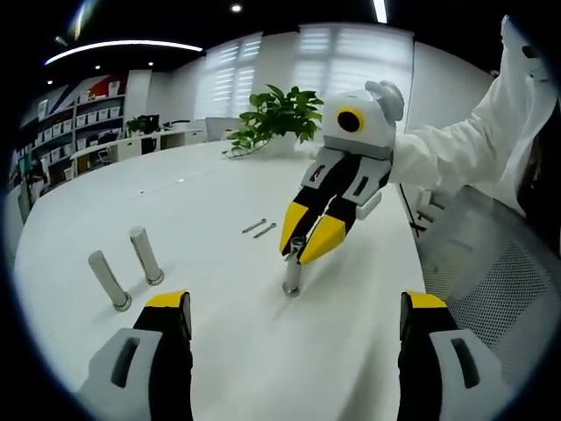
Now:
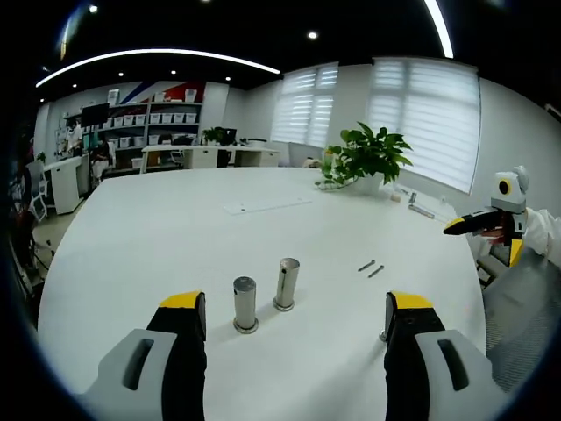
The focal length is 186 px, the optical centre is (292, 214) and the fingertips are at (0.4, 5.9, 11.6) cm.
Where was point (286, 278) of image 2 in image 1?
[138, 249]
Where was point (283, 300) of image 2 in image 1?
[148, 273]
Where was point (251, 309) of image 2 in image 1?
[115, 287]
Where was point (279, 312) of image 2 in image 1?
[150, 286]
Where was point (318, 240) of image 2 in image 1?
[206, 207]
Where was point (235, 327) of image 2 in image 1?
[114, 307]
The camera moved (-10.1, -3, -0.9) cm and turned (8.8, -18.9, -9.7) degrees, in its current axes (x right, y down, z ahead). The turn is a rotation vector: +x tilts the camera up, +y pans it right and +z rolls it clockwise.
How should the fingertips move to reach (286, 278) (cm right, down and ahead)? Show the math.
Same point in image 1: (138, 249)
Lens distortion: too large to triangulate
Depth by eye ≈ 18.0 cm
Right of the camera ≈ -0.6 cm
Down from the camera ≈ 6.5 cm
Offset = (right, down, depth) - fingertips = (-0.6, 6.5, 18.0) - (0.4, 5.9, 11.6) = (-1.0, 0.6, 6.4) cm
Would the fingertips close on that exact spot? no
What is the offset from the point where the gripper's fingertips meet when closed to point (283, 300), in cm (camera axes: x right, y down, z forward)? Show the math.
Same point in image 1: (148, 273)
Lens distortion: too large to triangulate
Depth by eye ≈ 19.2 cm
Right of the camera ≈ -1.0 cm
Down from the camera ≈ 9.6 cm
Offset = (right, down, depth) - fingertips = (-1.0, 9.6, 19.2) - (0.4, 5.9, 11.6) = (-1.4, 3.7, 7.6) cm
Would the fingertips close on that exact spot? no
